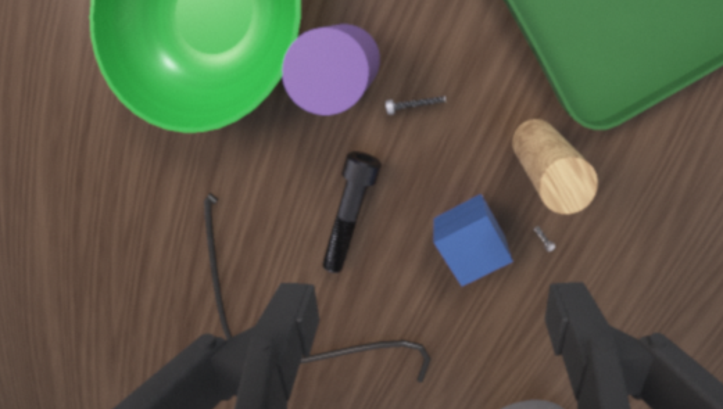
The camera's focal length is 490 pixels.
How much distance separates the camera from the block near (471,240)?
31.1 centimetres
distance from camera to the bolt near (412,103)?
31.5 centimetres
Could you estimate how far the cylinder near (554,167) is from the camera?
23.4 centimetres
Which is the more faraway one, pixel (131,205) or the bowl near (194,13)?
pixel (131,205)
Looking at this photo, would you say pixel (534,358) is nearer to the camera than pixel (396,53)?
no
distance from camera to pixel (634,154)?
31.2 centimetres
